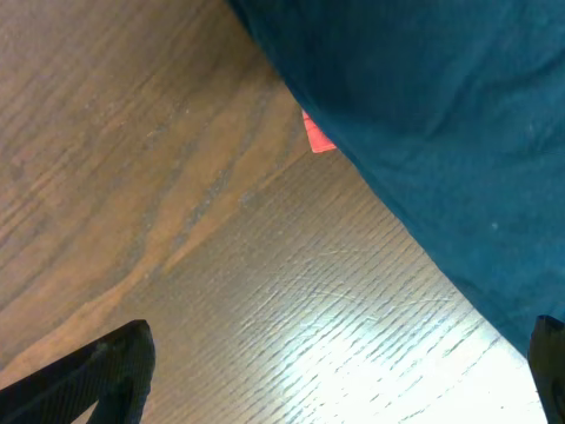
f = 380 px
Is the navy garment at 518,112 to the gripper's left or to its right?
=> right
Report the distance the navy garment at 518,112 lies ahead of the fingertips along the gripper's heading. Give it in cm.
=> 13.4
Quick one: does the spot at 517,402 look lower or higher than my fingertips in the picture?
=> lower
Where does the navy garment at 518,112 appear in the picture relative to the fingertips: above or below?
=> above
